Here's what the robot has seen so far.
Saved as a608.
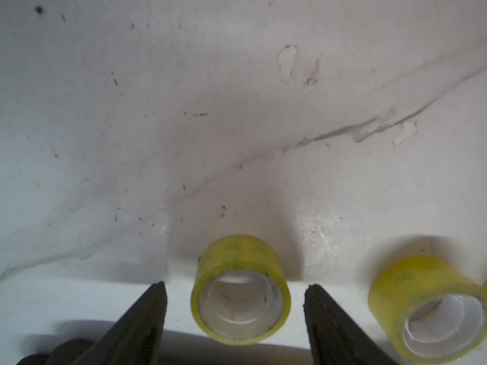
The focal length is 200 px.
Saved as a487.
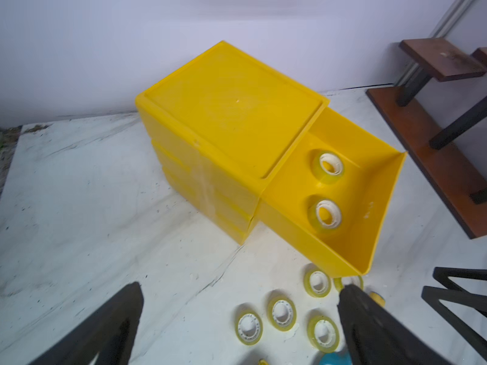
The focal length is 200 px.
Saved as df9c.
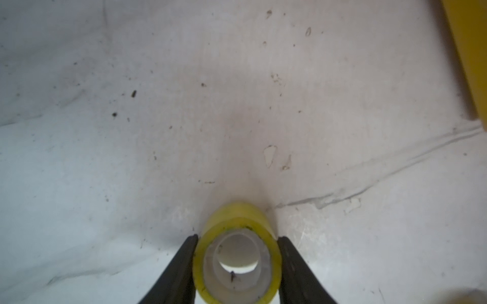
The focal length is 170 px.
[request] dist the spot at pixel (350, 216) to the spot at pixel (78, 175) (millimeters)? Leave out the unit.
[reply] 160
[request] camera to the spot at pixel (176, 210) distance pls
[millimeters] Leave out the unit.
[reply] 101
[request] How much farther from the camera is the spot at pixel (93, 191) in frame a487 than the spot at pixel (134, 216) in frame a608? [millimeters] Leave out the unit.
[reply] 344
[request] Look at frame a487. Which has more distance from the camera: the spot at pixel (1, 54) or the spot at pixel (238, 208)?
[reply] spot at pixel (1, 54)
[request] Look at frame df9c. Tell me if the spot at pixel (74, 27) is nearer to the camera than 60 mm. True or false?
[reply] False
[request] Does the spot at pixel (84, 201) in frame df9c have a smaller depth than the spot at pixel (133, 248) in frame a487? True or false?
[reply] True
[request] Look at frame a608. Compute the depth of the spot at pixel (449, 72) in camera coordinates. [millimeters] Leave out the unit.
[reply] 79
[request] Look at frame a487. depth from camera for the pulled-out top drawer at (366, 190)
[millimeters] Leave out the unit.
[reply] 317
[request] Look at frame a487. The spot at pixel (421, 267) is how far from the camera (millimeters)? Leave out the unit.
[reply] 429
